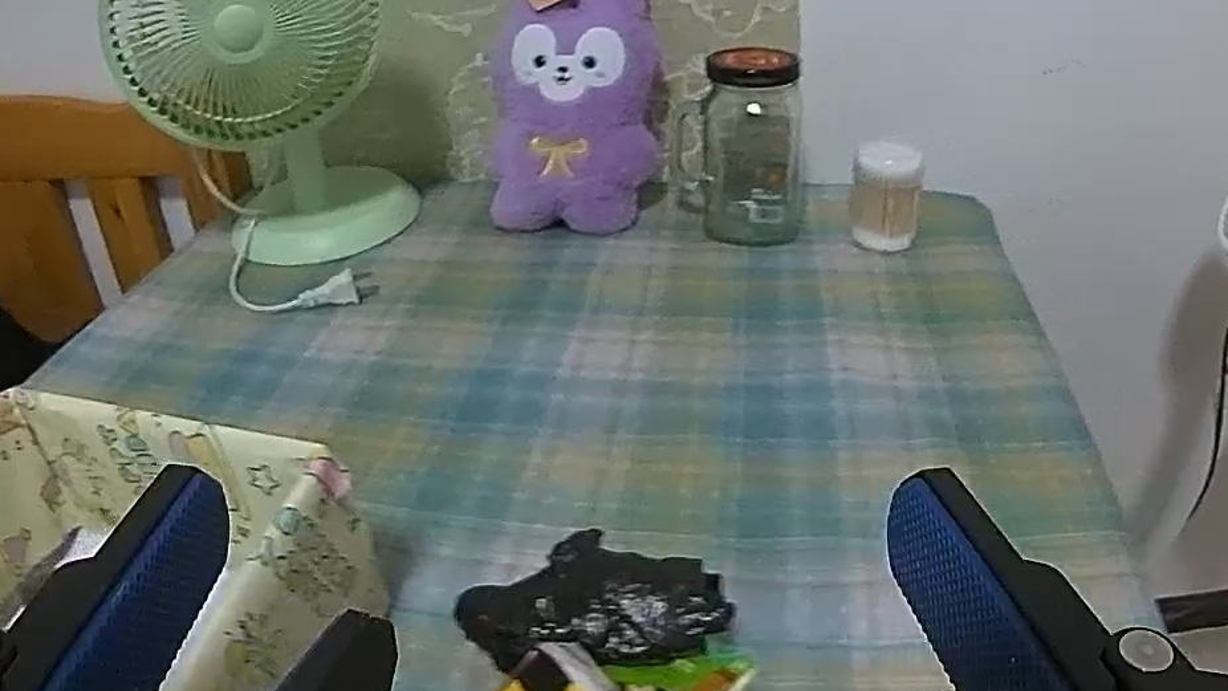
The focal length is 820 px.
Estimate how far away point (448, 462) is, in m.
0.426
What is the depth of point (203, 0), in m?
0.519
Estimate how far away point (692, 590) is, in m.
0.278
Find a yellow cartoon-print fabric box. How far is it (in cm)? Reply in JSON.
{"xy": [65, 466], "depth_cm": 34.1}
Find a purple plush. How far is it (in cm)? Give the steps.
Position in the image: (573, 70)
Edges: (496, 96), (650, 95)
Size in the image = √((650 - 496)² + (96 - 95)²) = 154 px
Actual size ≈ 12.3 cm
Depth = focal length × actual size / size in the image = 820 × 12.3 / 154 = 65.5 cm
